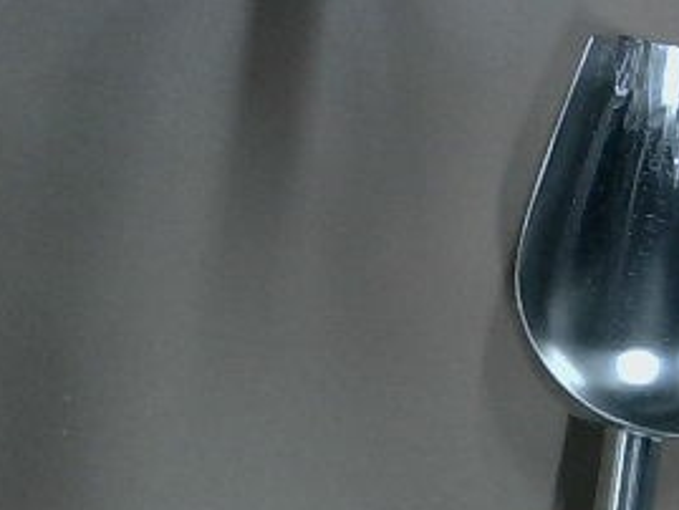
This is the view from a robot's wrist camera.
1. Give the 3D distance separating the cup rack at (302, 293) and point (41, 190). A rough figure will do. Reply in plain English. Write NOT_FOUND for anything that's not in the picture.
NOT_FOUND
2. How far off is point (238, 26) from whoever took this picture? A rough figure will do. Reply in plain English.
It's about 415 mm away.
